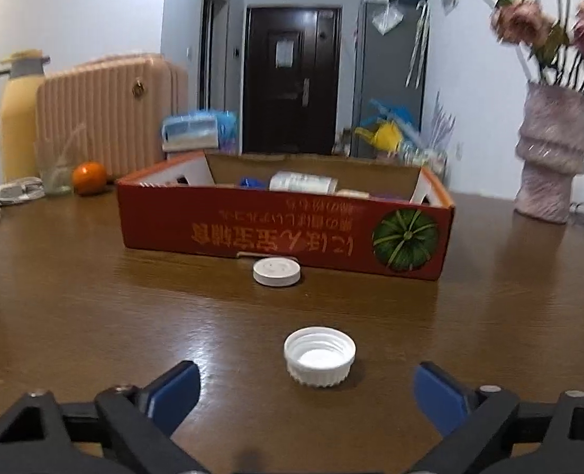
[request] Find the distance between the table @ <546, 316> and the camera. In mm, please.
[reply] About 284 millimetres.
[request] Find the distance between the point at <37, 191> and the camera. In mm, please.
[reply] About 623 millimetres.
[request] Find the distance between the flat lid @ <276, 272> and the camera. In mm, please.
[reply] About 330 millimetres.
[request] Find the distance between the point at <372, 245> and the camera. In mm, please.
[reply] About 340 millimetres.
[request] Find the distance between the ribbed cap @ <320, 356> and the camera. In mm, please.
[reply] About 218 millimetres.
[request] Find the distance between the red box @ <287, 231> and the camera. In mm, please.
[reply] About 352 millimetres.
